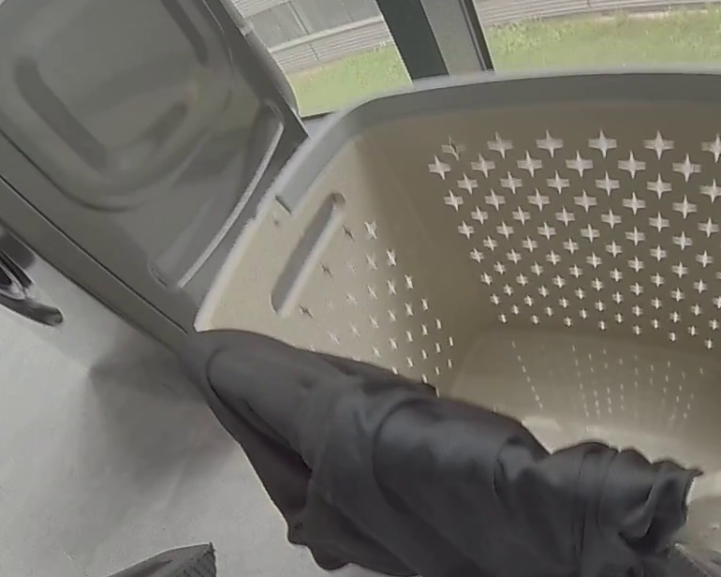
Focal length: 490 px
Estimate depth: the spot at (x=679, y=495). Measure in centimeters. 15.2
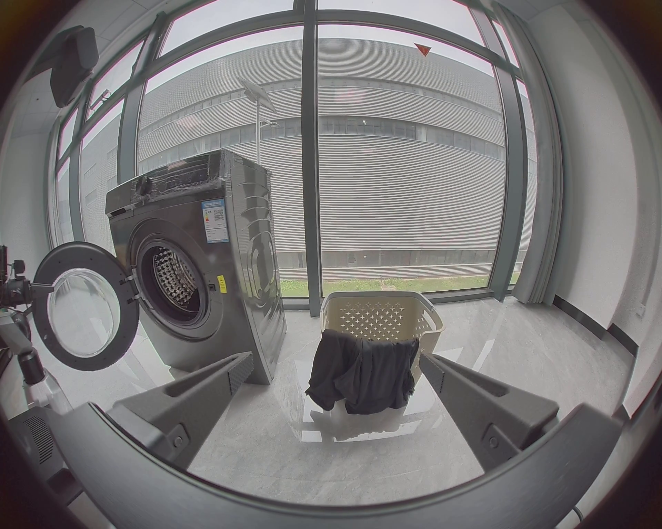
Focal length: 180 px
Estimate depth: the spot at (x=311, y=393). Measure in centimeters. 48.6
